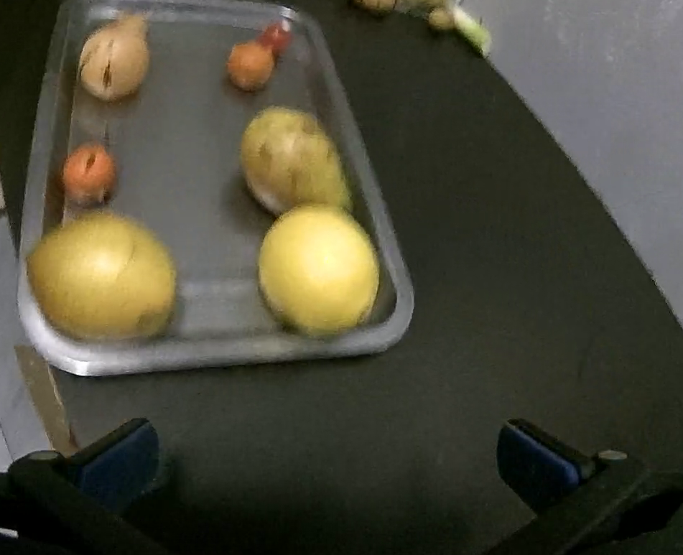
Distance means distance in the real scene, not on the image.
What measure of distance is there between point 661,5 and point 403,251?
13.17 inches

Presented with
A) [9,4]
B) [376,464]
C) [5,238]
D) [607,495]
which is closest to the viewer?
[607,495]

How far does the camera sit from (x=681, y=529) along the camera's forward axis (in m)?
0.063

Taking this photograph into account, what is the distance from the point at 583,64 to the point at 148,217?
1.383 ft

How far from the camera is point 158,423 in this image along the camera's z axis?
0.734ft

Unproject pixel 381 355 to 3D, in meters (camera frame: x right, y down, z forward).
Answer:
(0.022, 0.043, 0.290)

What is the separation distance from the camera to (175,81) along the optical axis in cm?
33.9

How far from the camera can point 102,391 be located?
0.220 metres

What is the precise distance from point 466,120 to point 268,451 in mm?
337

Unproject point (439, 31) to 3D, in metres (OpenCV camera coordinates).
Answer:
(0.106, -0.263, 0.520)

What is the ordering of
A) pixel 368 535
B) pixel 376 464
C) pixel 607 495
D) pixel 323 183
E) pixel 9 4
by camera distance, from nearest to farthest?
pixel 607 495
pixel 368 535
pixel 376 464
pixel 323 183
pixel 9 4

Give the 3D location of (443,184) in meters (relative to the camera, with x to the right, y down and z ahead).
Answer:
(0.076, -0.069, 0.389)

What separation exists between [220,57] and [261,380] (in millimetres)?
249

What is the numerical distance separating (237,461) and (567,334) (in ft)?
0.831

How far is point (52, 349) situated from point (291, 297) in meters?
0.112

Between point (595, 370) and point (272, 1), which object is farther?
point (272, 1)

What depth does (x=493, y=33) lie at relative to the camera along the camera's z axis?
20.51 inches

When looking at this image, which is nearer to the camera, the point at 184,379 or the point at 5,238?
the point at 184,379

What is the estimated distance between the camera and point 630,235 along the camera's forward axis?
0.465 m

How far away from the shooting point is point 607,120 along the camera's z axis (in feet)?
1.477

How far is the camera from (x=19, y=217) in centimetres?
24.8

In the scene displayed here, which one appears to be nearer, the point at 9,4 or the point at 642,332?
the point at 9,4

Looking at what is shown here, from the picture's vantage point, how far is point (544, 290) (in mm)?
376
